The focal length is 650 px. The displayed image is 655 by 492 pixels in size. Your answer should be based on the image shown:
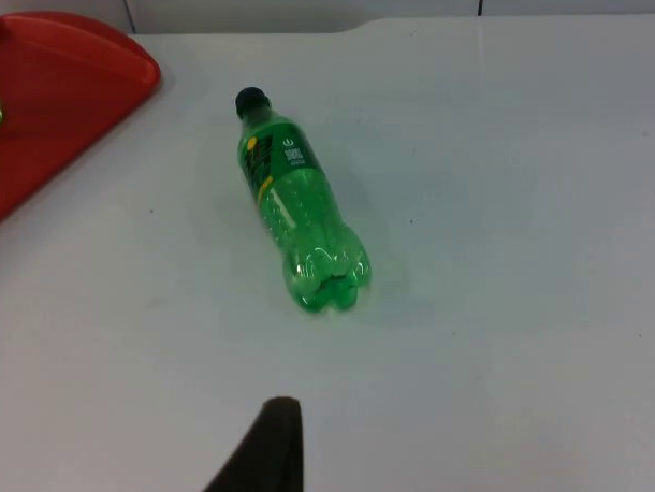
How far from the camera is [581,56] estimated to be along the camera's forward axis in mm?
660

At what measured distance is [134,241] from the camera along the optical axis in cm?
53.0

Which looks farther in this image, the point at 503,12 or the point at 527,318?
the point at 503,12

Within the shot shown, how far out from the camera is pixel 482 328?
0.453 metres

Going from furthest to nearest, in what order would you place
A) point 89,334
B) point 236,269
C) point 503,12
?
point 503,12, point 236,269, point 89,334

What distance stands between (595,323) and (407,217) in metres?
0.162

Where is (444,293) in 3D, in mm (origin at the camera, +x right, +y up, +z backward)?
(85, -35, -475)

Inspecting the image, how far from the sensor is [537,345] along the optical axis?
44.1 centimetres

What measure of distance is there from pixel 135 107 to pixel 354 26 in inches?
10.40

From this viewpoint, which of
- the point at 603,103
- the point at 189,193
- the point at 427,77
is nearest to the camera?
the point at 189,193

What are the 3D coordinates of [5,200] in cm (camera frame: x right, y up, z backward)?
(-27.0, 3.8, -55.8)

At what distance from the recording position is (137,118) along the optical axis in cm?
63.8

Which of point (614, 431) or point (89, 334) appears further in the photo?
point (89, 334)

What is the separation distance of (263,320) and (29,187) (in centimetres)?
25.2

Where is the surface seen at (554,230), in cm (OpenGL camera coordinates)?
(17.6, 1.2, -50.8)

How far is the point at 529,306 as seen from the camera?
1.515 feet

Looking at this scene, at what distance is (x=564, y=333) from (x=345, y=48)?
39.4cm

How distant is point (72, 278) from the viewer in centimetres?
50.8

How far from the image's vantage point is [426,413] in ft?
1.355

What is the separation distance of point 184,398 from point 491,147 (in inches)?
13.22

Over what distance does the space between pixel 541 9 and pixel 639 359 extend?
1.423ft

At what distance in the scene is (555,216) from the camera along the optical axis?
51.8 cm

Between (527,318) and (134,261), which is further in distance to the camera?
(134,261)
